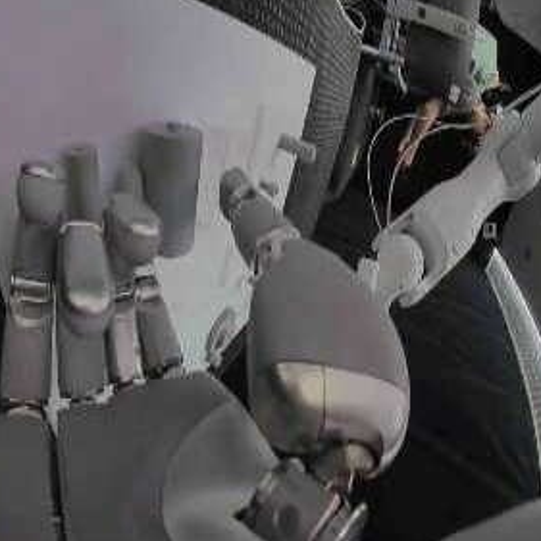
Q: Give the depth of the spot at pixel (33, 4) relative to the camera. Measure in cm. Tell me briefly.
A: About 4.4 cm.
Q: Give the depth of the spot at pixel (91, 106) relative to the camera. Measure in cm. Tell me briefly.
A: About 8.7 cm.
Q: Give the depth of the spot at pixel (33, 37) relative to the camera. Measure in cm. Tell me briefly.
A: About 5.0 cm.
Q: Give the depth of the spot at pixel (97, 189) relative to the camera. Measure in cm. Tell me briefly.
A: About 9.5 cm.
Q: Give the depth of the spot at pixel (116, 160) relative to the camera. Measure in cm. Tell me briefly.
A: About 11.3 cm.
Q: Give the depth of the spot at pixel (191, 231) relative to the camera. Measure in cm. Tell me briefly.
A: About 14.8 cm.
